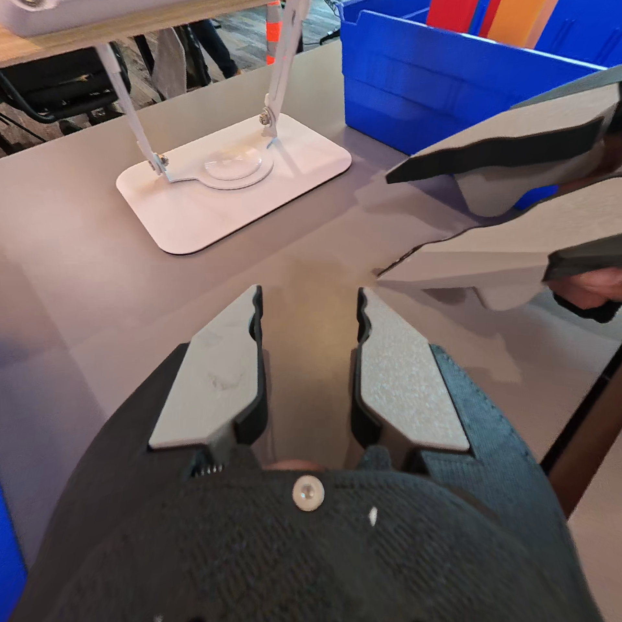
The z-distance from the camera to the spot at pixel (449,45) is 20.2 centimeters.
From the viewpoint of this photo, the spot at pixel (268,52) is 140.8 centimeters away.
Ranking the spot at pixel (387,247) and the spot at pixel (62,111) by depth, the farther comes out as the spot at pixel (62,111).
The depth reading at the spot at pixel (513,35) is 21.1 centimeters.
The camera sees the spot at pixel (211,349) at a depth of 8.9 centimeters.
